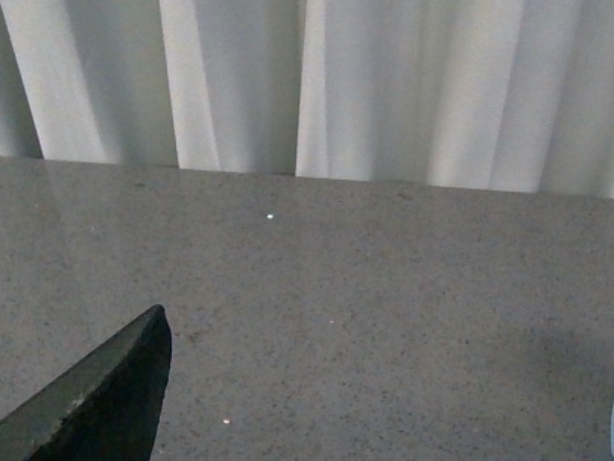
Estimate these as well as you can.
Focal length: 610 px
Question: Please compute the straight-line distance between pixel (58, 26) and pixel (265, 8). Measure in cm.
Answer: 20

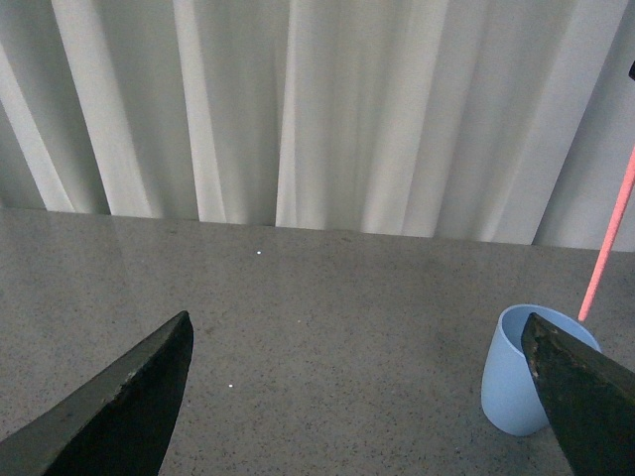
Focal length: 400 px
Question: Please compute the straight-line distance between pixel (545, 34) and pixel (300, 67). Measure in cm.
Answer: 31

